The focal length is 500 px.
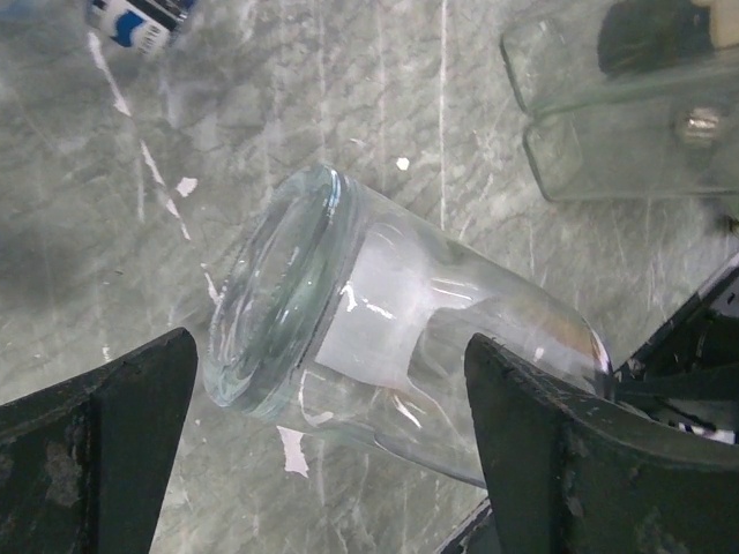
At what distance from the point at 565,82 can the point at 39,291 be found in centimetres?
31.6

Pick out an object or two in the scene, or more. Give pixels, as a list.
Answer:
- clear glass bottle (367,334)

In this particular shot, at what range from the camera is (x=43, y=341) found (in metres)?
0.18

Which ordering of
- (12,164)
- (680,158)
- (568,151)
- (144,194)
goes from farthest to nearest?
(568,151), (680,158), (144,194), (12,164)

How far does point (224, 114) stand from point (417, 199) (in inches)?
4.33

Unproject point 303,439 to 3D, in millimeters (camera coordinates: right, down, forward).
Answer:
(-33, 81, 246)

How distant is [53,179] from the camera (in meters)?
0.17

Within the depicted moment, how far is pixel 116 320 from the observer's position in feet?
0.63

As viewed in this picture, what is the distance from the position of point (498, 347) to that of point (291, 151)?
0.465 ft

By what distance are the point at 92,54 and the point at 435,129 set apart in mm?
167

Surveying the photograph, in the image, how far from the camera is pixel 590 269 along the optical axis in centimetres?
36.7

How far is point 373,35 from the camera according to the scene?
0.24 metres

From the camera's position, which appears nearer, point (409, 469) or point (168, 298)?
point (168, 298)

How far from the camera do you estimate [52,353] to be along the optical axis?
0.18 m

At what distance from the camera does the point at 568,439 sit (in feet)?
0.27

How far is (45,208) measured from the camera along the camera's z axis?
175 millimetres

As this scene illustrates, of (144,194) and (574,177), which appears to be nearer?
(144,194)

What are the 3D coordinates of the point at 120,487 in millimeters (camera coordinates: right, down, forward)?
(-50, 43, 98)
